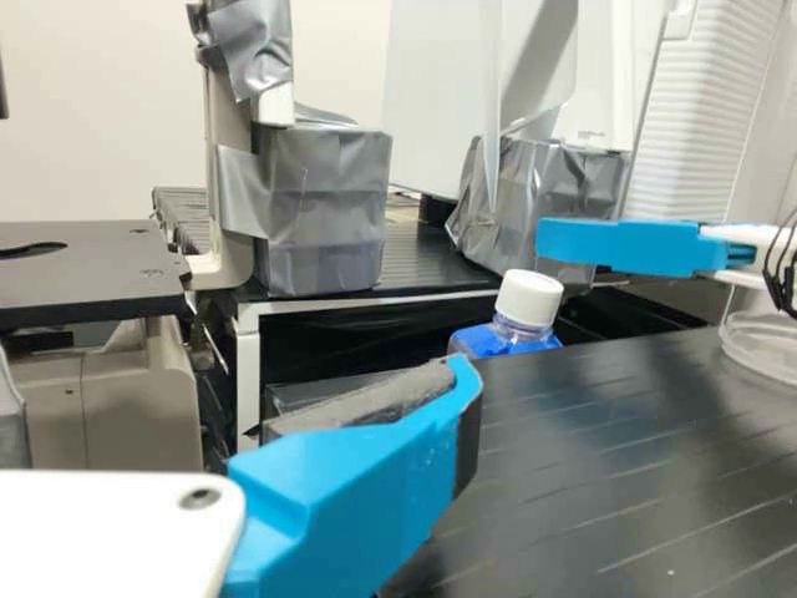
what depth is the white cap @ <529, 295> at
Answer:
Looks like 34.2 centimeters.
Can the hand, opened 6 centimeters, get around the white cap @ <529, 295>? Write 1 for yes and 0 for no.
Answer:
1
